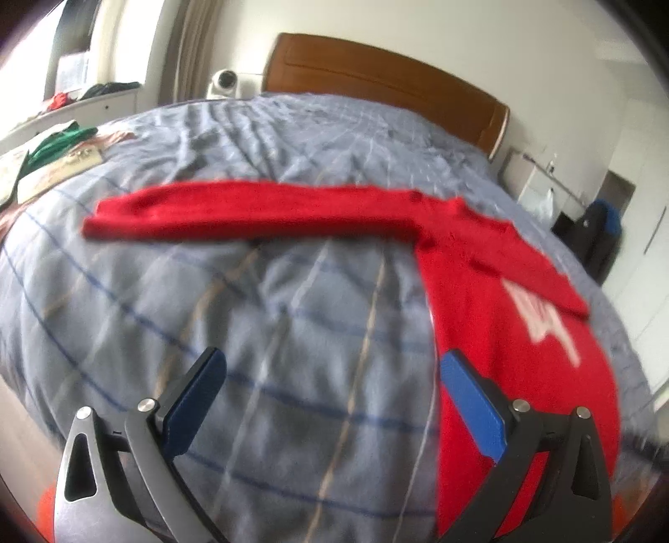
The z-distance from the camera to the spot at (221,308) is 126 mm.
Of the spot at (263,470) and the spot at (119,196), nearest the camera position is the spot at (263,470).
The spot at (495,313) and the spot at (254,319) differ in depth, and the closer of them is the spot at (254,319).
